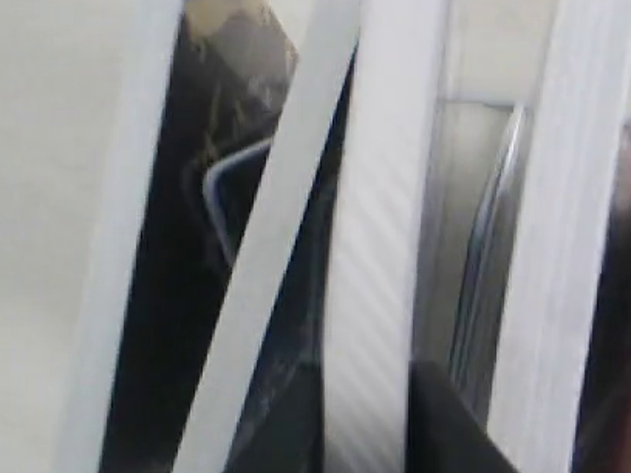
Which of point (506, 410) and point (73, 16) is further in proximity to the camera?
point (73, 16)

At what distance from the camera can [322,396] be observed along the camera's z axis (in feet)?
0.337

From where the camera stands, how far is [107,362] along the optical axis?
0.181 m

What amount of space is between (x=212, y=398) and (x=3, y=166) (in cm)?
31.6

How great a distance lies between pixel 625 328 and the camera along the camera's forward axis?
0.199m

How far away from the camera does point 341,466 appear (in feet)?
0.318

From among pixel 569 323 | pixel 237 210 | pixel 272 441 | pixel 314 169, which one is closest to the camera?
pixel 272 441

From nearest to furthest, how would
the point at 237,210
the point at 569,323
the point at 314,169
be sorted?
1. the point at 569,323
2. the point at 314,169
3. the point at 237,210

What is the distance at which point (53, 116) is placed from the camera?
0.439 meters

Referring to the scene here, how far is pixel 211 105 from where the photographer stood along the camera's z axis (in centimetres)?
20.8

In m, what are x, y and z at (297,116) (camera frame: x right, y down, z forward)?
(-0.004, -0.028, 0.178)

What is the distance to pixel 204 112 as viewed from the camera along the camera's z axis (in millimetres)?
204

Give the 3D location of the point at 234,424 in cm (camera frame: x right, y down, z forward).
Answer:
(-1.8, 4.2, 17.3)

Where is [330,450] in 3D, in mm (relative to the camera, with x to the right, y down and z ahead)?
(2, 27, 98)

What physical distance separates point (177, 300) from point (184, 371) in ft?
0.074

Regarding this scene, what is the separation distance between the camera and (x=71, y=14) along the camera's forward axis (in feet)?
1.465

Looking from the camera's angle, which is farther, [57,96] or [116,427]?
[57,96]

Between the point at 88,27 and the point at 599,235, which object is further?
the point at 88,27

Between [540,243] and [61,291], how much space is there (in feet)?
1.069

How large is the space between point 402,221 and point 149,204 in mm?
99

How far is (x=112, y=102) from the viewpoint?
16.97 inches
